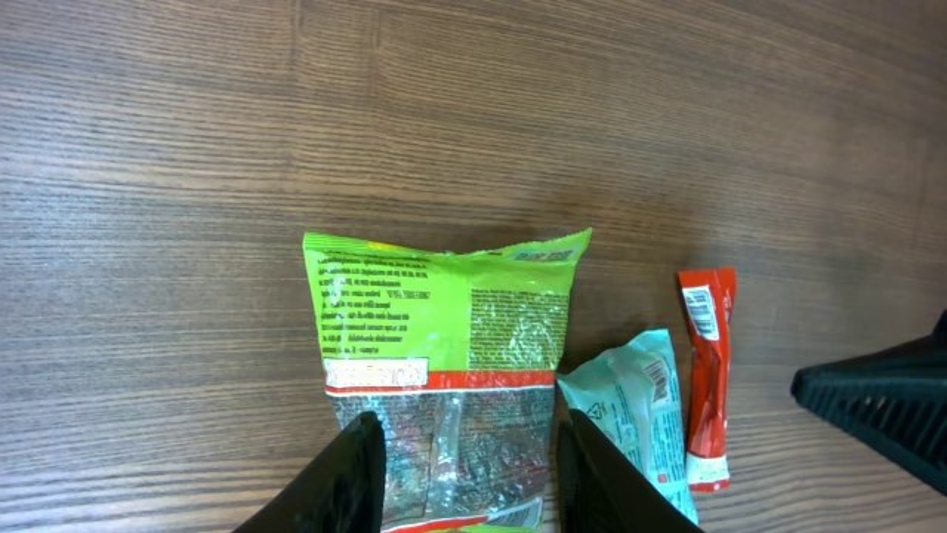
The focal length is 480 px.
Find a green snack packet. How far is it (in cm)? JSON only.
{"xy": [441, 323], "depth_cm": 22.2}
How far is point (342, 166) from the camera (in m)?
0.233
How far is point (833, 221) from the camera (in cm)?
35.4
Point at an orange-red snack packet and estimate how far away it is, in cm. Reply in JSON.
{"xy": [708, 286], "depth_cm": 28.7}
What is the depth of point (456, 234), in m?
0.255
